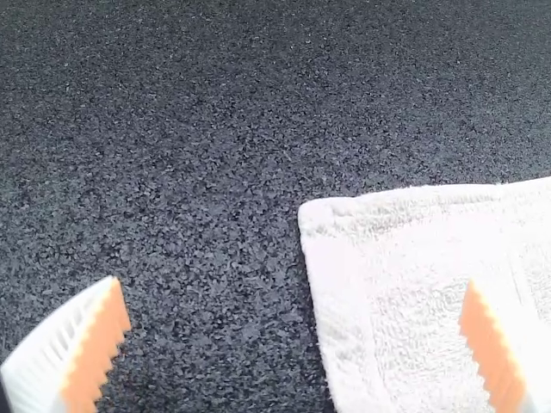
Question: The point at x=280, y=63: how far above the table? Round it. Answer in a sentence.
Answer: It's 0 cm up.

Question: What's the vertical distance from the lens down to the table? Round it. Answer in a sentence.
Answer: The camera is at 14 cm.

